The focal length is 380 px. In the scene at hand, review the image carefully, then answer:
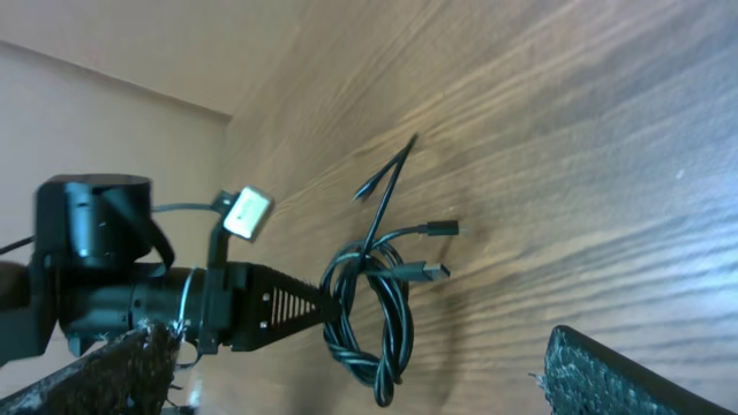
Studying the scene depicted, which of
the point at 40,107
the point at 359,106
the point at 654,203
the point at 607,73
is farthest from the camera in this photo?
the point at 40,107

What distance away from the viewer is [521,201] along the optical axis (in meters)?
0.266

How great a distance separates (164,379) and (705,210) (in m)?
0.238

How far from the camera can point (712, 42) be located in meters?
0.192

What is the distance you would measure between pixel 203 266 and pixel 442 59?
33.73 inches

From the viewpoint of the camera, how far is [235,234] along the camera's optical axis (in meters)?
0.301

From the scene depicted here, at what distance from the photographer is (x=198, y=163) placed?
3.485 feet

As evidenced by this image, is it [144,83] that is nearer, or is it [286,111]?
[286,111]

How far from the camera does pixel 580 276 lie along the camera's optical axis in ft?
0.737

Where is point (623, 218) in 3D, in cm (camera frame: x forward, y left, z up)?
(21.1, -14.7, -0.7)

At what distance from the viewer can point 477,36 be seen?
1.073 ft

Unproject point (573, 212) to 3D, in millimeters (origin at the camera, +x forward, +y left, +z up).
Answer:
(234, -131, -4)

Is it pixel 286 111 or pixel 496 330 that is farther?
pixel 286 111

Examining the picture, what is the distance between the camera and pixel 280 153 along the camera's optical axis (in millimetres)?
683

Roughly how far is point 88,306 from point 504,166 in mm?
322

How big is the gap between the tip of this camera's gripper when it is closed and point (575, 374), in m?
0.049

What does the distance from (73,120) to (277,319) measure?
0.937m

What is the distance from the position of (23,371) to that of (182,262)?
35.6 centimetres

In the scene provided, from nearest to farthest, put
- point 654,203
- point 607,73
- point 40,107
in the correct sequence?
point 654,203 → point 607,73 → point 40,107

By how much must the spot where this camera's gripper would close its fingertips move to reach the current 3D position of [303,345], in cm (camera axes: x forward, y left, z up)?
(39.7, 8.1, -14.9)

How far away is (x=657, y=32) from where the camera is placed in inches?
8.36

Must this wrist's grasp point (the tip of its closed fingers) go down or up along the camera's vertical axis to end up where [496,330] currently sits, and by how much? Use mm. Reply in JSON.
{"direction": "down", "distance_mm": 54}

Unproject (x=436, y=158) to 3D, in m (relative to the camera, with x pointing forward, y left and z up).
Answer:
(0.345, -0.065, 0.043)

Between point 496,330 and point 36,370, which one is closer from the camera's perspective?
point 496,330

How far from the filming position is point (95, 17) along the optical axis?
752mm

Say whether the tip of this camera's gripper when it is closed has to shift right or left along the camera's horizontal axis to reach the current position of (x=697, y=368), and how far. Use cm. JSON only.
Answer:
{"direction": "right", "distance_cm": 15.7}

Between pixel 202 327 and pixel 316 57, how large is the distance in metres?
0.490
